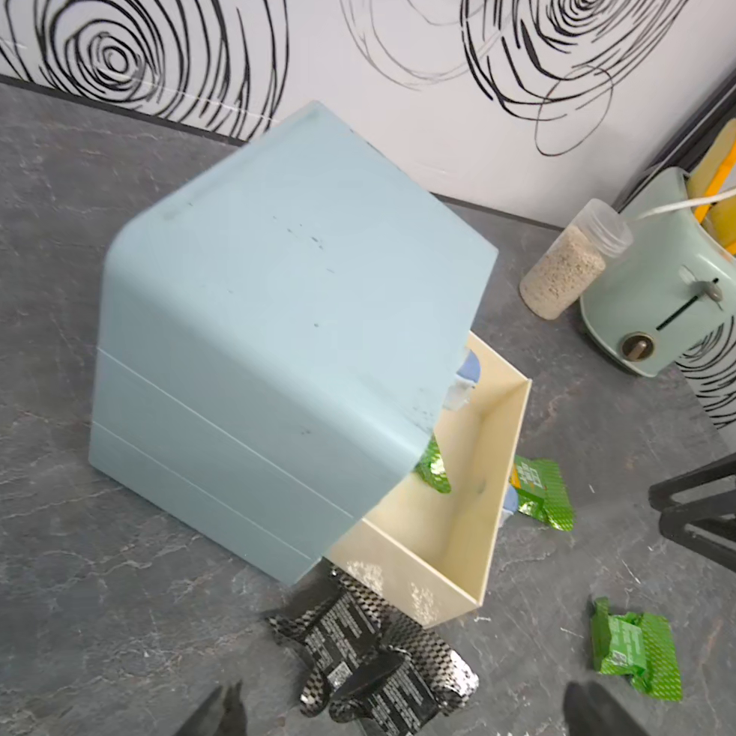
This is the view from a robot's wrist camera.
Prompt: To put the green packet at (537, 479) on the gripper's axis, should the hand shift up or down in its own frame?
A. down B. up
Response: A.

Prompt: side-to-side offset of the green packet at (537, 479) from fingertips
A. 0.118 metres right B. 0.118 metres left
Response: A.

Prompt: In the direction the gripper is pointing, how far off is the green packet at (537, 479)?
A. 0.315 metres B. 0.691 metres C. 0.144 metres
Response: A.

